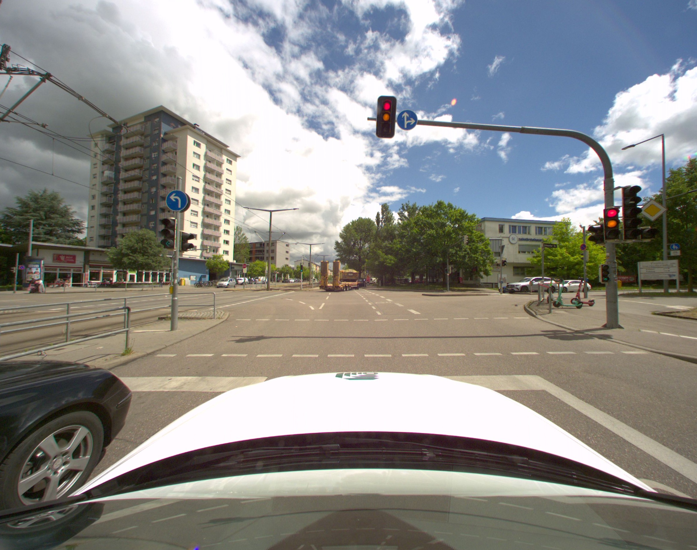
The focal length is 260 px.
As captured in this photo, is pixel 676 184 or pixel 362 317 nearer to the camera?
pixel 362 317

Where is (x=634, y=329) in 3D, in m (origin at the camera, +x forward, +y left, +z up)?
(6.50, -7.01, -1.39)

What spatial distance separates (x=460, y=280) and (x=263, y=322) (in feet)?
132

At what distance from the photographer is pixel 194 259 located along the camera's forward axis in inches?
2243

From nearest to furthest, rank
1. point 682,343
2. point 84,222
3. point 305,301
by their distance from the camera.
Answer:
1. point 682,343
2. point 305,301
3. point 84,222

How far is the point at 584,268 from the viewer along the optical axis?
3449 centimetres

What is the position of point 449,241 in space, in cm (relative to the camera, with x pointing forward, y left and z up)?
(3661, -1343, 439)

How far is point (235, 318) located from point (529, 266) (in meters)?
45.7

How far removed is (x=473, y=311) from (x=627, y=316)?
15.7 ft

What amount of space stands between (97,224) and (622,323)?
9633cm

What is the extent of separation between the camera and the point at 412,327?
300 inches

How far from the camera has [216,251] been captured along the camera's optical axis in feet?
223

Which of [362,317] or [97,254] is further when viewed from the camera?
[97,254]

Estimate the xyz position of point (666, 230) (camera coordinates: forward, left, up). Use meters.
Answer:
(16.37, -19.62, 2.64)

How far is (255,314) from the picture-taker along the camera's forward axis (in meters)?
10.5

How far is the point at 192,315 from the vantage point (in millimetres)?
9650

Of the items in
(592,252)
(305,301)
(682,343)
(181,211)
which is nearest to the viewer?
(682,343)

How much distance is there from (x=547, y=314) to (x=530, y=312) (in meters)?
0.68

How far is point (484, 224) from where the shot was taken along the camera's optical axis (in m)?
39.9

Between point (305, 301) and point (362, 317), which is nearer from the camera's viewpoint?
point (362, 317)

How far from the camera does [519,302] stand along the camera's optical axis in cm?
1387

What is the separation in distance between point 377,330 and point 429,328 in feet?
4.87

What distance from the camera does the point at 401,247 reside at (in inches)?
1697
